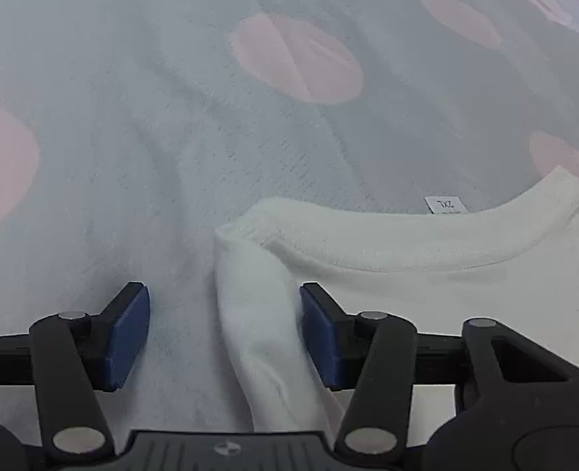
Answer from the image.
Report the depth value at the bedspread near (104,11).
Roughly 22.5 centimeters
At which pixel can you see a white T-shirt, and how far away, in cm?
(457,292), 19.3 centimeters
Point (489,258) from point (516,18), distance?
Roughly 28.4 centimeters
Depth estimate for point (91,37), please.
Roughly 21.3 centimeters
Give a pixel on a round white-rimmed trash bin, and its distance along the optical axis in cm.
No round white-rimmed trash bin visible
